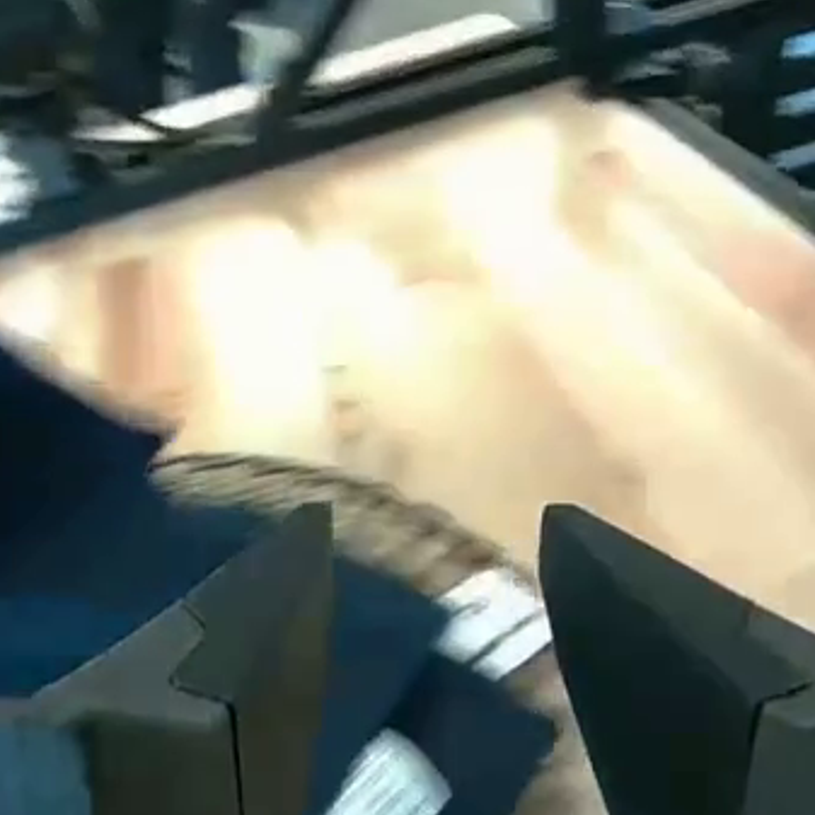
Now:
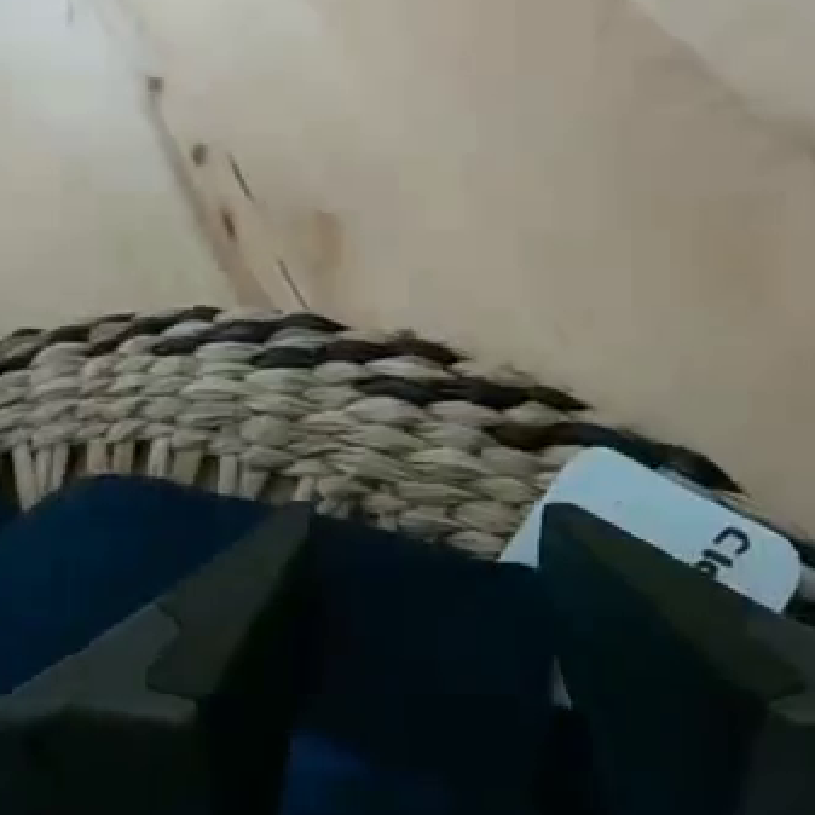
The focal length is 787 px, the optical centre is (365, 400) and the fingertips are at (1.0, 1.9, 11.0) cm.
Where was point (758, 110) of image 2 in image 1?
[605, 454]
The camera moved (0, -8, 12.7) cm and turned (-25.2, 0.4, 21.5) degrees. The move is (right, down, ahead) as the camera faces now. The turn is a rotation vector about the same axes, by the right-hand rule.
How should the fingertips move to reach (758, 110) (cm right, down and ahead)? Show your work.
In image 1: (605, 454)
Lens distortion: small
With the camera's turn undone = (605, 454) rotated by (25.2, -0.4, -21.5) degrees = (556, -2)
Parallax in x = 556 - 758 = -202 px
Pixels from centre = 556 - 365 = 191 px
Depth = (focal length × move right - pixels from centre × move ahead) / parallax = (787 × 0 - 191 × 12.7) / (-202) = (0 - 2425.7) / (-202) = -2425.7 / (-202) = 12.0 cm
Right of the camera = (x - centre x) × depth / focal length = (758 - 365) × 12.0 / 787 = 6.0 cm
Down from the camera = (y - centre y) × depth / focal length = (110 - 400) × 12.0 / 787 = -4.4 cm
Offset = (right, down, depth) - fingertips = (6.0, -4.4, 12.0) - (1.0, 1.9, 11.0) = (5.0, -6.3, 1.0) cm
Would closing now pinch that exact spot? no
